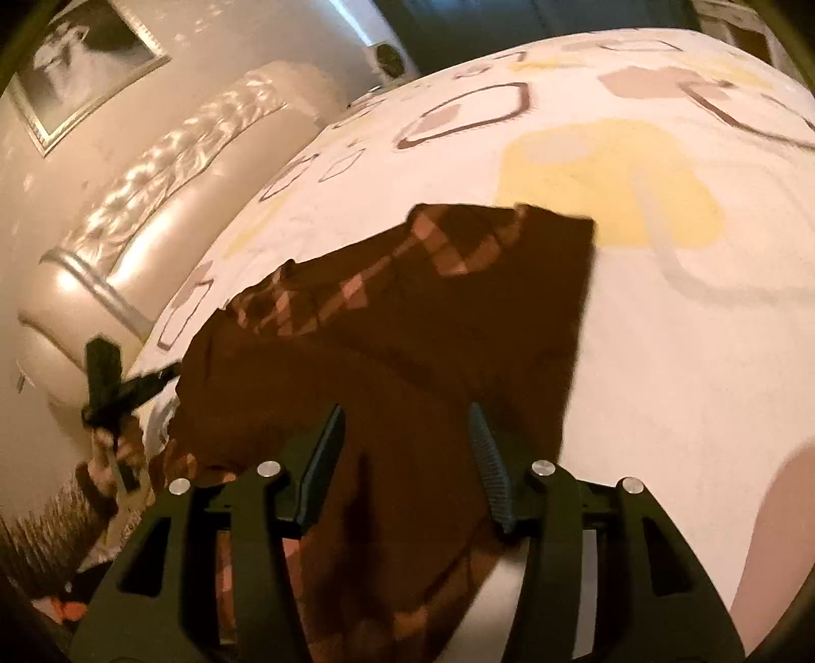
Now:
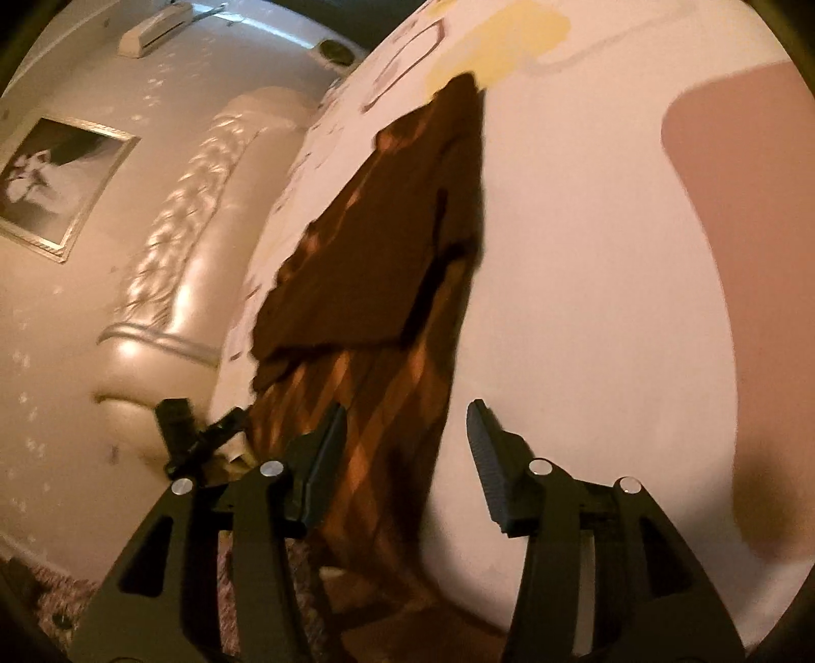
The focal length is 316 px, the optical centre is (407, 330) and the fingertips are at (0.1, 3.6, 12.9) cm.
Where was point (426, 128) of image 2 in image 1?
[497, 260]
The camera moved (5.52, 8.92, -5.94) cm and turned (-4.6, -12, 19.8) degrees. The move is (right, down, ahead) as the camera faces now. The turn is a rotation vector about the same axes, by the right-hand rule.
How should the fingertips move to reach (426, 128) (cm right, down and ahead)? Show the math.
Same point in image 1: (497, 260)
Lens distortion: significant, but it mostly cancels in the depth
With the camera's turn undone = (497, 260) rotated by (4.6, 12, -19.8) degrees = (538, 185)
Shift in x = 538 - 426 = 112 px
Pixels from centre = 538 - 407 = 131 px
Depth = (focal length * move right - pixels from centre * move ahead) / shift = (316 * 5.52 - 131 * (-5.94)) / 112 = (1744.32 - (-778.14)) / 112 = 2522.46 / 112 = 22.5 cm
Right of the camera ~ 1.6 cm
Down from the camera ~ -16.9 cm
From the fingertips = (right, down, depth) - fingertips = (1.6, -16.9, 22.5) - (0.1, 3.6, 12.9) = (1.5, -20.5, 9.6) cm
Would the fingertips close on that exact spot? no
